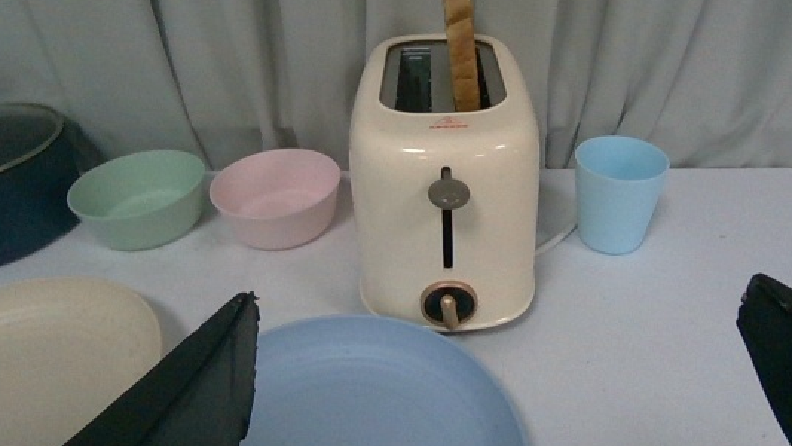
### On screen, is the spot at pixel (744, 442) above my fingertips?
no

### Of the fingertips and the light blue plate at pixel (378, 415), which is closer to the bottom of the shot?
the light blue plate at pixel (378, 415)

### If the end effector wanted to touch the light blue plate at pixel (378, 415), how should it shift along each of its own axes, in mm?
40mm to the left, 259mm down, 170mm forward

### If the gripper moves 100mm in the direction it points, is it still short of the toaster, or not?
yes

